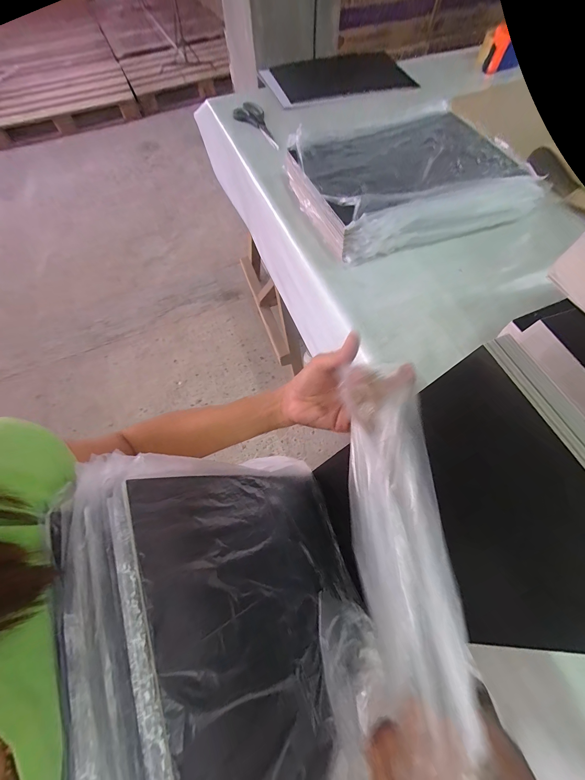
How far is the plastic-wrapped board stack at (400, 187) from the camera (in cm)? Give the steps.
Edge pixels: (299, 209), (538, 177)
Actual span ≈ 45.5 cm
Span in the image = √((538 − 299)² + (209 − 177)²) = 241 px
Focal length ≈ 300 px
Depth = focal length × actual span / span in the image = 300 × 45.5 / 241 = 56.6 cm
